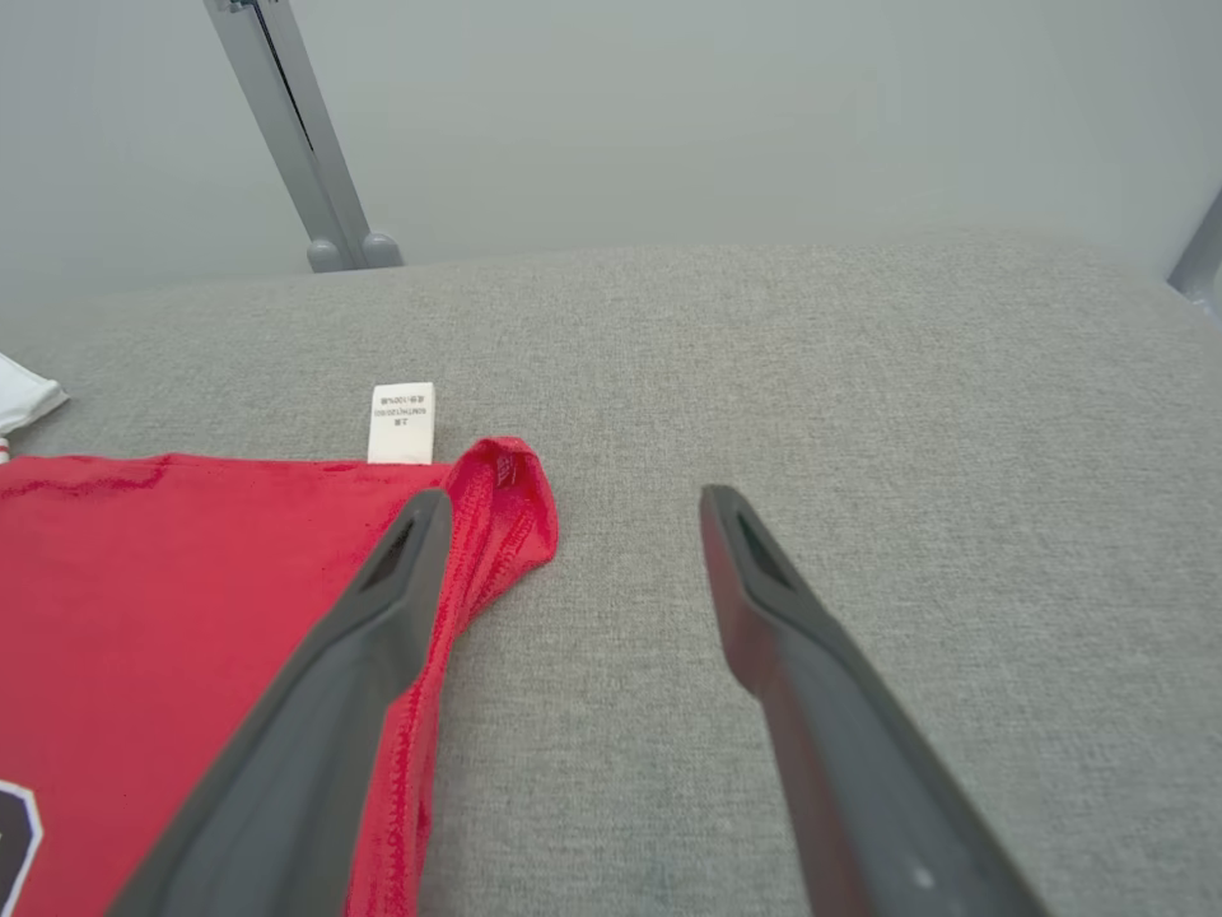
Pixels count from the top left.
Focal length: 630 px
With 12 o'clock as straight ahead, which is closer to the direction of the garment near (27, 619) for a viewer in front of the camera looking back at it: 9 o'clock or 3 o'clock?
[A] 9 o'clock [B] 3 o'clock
[B] 3 o'clock
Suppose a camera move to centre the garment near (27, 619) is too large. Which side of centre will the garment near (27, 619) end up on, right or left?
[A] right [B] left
[A] right
